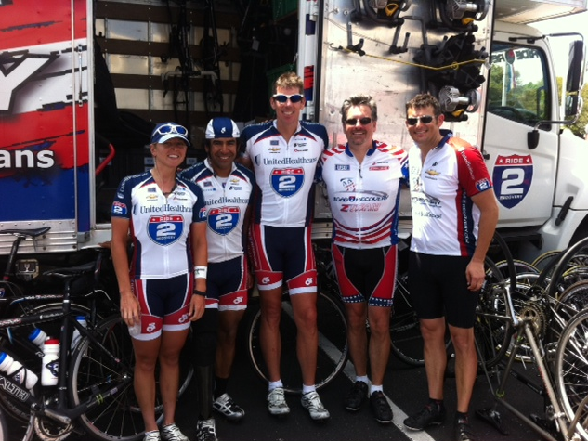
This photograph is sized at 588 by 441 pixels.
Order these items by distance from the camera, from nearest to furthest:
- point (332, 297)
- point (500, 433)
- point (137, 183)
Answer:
point (137, 183), point (500, 433), point (332, 297)

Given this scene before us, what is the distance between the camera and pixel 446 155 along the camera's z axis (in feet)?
10.1

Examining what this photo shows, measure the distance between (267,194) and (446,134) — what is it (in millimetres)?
1061

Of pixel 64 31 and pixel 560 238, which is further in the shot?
pixel 560 238

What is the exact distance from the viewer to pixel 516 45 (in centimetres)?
498

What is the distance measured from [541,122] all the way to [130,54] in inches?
155

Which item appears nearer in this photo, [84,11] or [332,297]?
[84,11]

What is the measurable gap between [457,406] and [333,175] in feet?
4.95

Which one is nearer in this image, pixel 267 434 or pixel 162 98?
pixel 267 434

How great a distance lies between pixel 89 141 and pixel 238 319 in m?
1.28

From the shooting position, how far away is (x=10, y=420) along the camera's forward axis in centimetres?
325

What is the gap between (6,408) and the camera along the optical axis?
10.0ft

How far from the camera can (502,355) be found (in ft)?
11.5

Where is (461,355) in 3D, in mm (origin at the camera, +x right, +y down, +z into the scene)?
(915, 737, 3141)

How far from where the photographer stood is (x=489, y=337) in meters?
3.74

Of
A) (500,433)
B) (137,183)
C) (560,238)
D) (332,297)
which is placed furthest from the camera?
(560,238)

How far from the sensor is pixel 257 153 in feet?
10.9

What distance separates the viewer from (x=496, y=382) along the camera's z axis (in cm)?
395

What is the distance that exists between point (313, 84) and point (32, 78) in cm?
161

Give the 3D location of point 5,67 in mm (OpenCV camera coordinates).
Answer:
(-1447, -768, 2877)

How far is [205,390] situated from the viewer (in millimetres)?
3053

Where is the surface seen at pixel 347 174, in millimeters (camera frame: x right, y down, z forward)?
(315, -271, 3353)

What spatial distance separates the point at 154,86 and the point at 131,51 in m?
0.40
